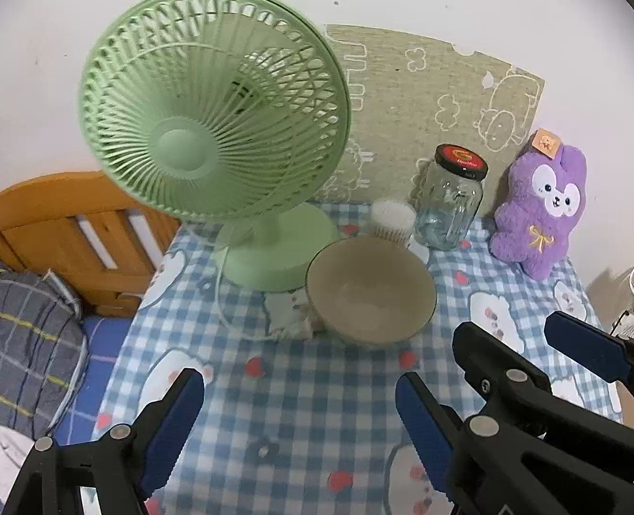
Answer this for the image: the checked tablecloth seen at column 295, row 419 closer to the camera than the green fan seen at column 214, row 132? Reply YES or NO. NO
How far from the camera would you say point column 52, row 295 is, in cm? about 56.3 cm
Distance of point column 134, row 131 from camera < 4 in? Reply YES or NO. NO
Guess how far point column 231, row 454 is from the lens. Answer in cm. about 21.8 cm
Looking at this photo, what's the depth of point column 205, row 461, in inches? about 8.3 in
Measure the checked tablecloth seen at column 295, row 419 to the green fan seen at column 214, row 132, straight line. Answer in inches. about 9.8 in
